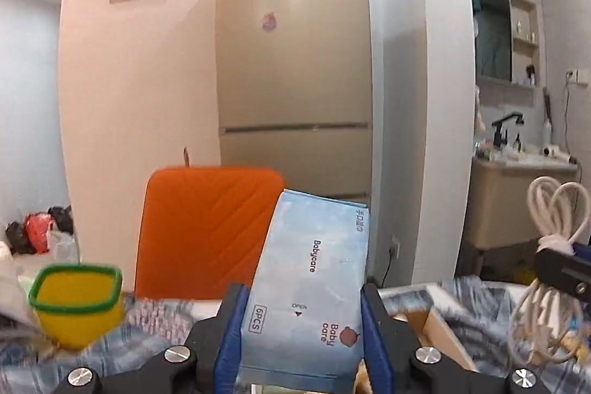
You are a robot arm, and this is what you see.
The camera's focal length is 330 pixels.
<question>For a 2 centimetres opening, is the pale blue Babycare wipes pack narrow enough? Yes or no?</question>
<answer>No.</answer>
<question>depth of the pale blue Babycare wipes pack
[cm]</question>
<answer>10.3 centimetres.</answer>
